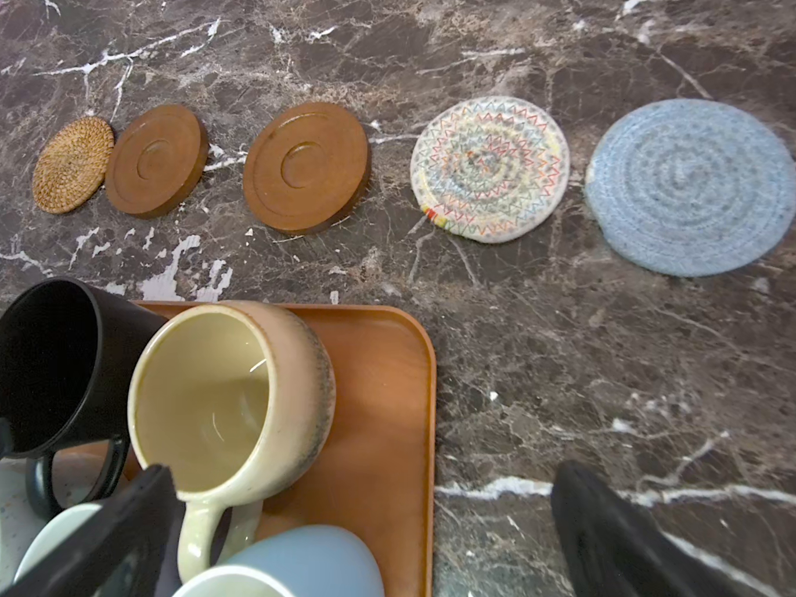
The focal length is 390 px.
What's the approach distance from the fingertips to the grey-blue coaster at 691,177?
The grey-blue coaster at 691,177: 16.5 centimeters.
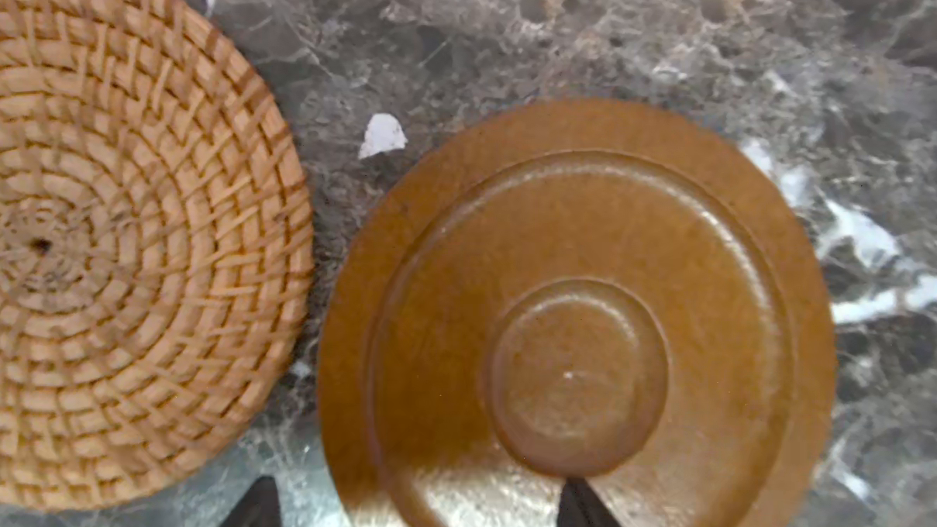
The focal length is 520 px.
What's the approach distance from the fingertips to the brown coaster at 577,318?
The brown coaster at 577,318: 2.7 centimeters.
